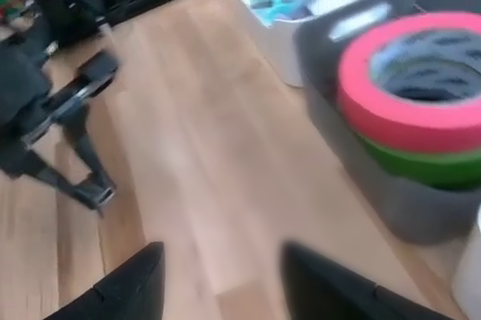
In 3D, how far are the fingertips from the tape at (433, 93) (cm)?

27.8cm

